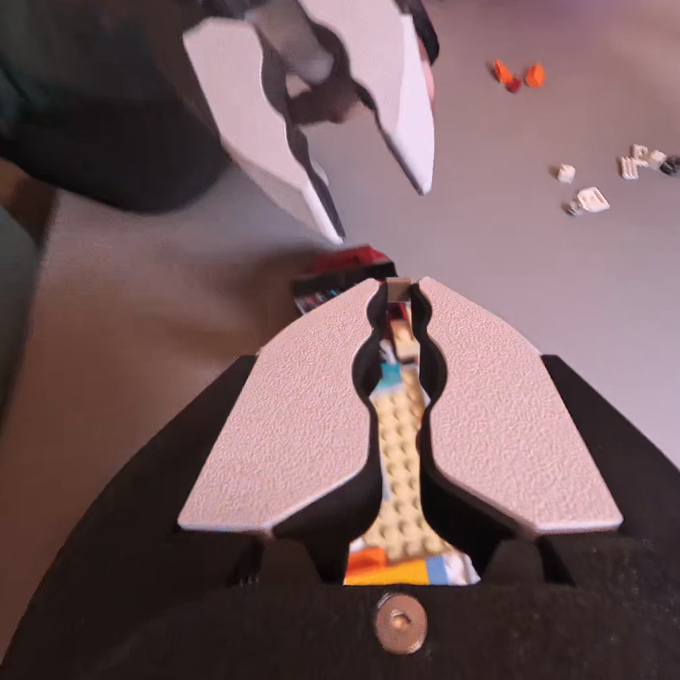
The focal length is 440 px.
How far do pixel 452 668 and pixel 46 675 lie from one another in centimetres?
4.4

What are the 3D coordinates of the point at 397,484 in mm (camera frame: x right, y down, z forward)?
(28, 63, 199)

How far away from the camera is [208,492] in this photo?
0.07 m

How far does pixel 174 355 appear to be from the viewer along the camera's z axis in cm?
27.4

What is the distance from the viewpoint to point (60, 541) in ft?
0.79

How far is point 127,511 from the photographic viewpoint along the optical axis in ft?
0.24

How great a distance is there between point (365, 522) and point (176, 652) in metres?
0.04

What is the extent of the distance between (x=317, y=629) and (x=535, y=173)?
11.93 inches

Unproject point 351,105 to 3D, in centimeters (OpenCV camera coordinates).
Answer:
(0.8, -11.8, 21.6)

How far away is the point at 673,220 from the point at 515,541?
280mm

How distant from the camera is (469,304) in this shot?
0.11 meters

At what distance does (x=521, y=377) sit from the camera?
8.6cm

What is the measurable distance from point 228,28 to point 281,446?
154 millimetres

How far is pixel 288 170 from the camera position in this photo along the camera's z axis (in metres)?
0.15

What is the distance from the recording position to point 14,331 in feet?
0.99

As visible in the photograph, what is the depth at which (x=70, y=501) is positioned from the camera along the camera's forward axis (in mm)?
249

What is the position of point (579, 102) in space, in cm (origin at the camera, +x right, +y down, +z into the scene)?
(18.1, -17.8, 29.9)
